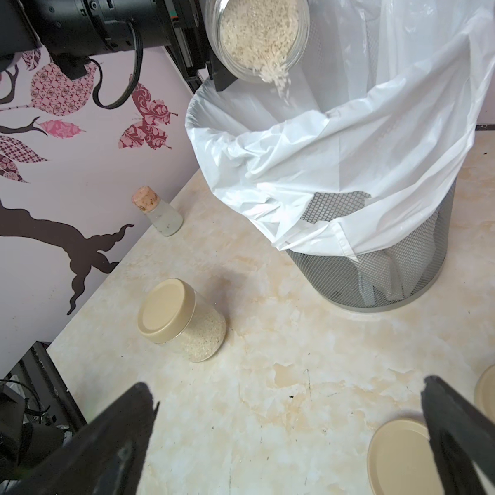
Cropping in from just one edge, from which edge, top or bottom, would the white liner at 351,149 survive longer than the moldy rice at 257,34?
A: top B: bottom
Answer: A
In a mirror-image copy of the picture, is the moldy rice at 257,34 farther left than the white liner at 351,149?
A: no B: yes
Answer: A
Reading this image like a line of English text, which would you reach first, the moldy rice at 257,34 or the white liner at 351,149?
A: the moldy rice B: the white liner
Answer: A
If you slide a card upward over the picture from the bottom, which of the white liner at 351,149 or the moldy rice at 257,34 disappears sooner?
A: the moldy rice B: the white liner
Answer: B
